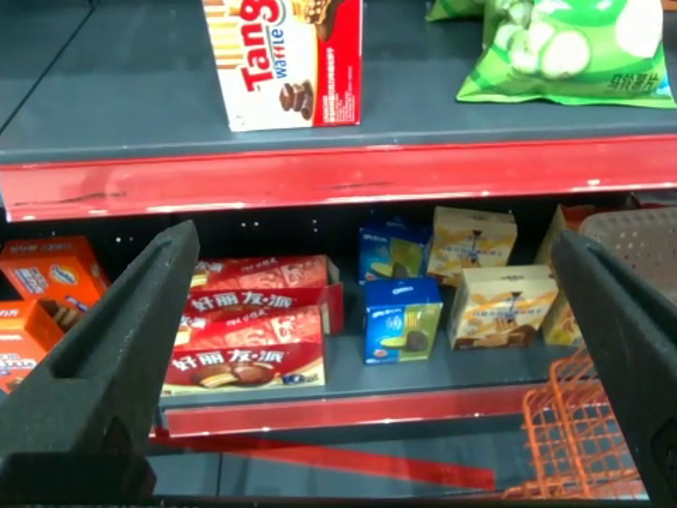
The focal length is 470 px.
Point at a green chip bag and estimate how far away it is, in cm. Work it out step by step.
Pixel: (571, 54)
Endpoints: (483, 54), (663, 54)
Size in the image = 663 − 483 = 180 px
Physical size ≈ 13.2 cm
Depth = focal length × physical size ÷ size in the image = 470 × 13.2 ÷ 180 = 34.5 cm
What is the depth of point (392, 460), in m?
0.850
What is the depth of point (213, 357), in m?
0.540
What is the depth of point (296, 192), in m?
0.309
